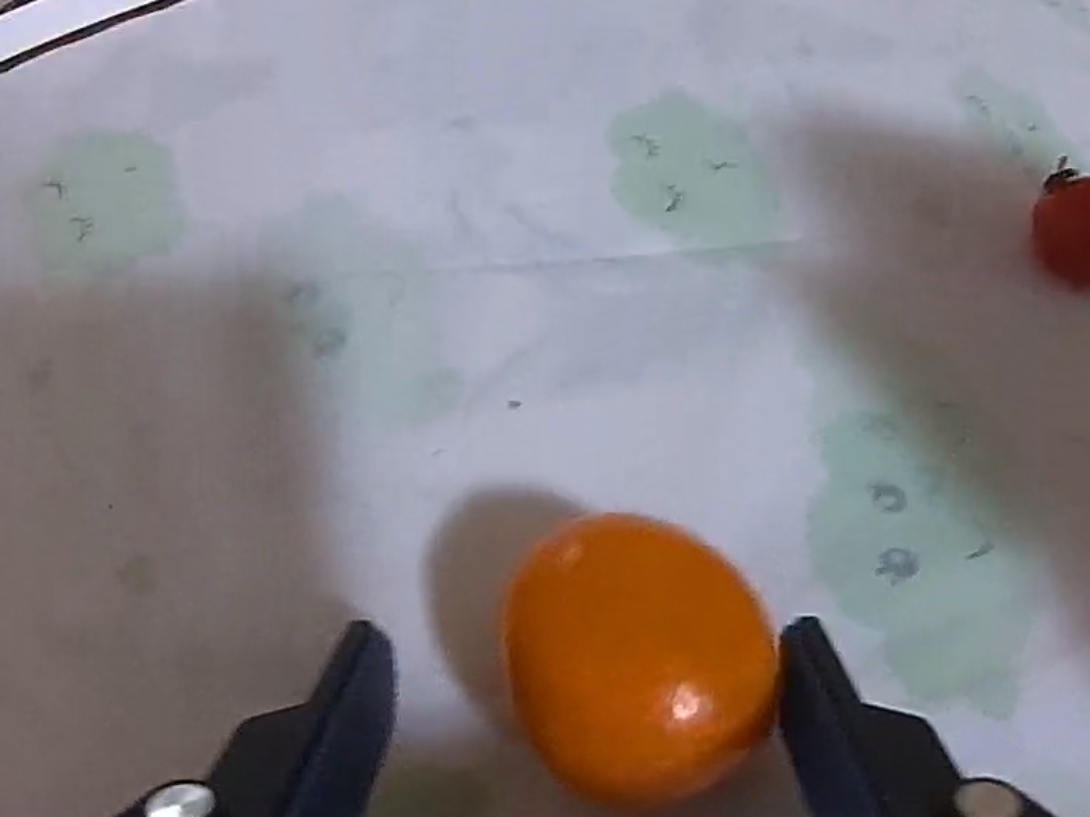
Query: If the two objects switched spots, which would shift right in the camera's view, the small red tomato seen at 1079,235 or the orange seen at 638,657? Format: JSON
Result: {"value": "the orange"}
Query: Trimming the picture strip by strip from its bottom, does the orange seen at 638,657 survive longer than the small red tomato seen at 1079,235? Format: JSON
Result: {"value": "no"}
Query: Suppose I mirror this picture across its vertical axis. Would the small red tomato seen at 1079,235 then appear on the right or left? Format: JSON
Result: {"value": "left"}
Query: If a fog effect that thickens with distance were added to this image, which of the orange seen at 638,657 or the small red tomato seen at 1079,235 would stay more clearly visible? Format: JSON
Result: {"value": "the orange"}
